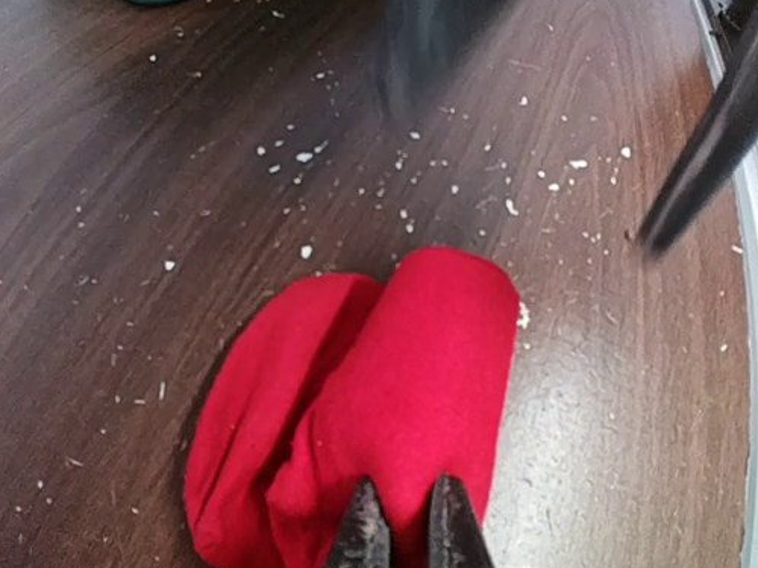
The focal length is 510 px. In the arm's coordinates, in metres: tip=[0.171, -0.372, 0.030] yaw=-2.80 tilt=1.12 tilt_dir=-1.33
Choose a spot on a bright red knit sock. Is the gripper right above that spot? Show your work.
Bright red knit sock: pixel (390, 391)
Where the gripper would land: (408, 498)
Gap right in the picture ≈ -0.007 m
Gap up in the picture ≈ 0.017 m
Picture right, in the arm's axes = (cos(yaw), sin(yaw)) = (cos(-2.80), sin(-2.80)) = (-0.942, -0.335)
Picture up, in the arm's axes = (-sin(yaw), cos(yaw)) = (0.335, -0.942)
Move = gap right * picture right + gap up * picture up = -0.007 * (-0.942, -0.335) + 0.017 * (0.335, -0.942) = (0.012, -0.014) m
Goal = tip + move = (0.171, -0.372) + (0.012, -0.014) = (0.183, -0.386) m
Length of the move = sqrt(0.012^2 + (-0.014)^2) = 0.018 m
Lined up (within 0.02 m)? 0.018 < 0.02, so yes
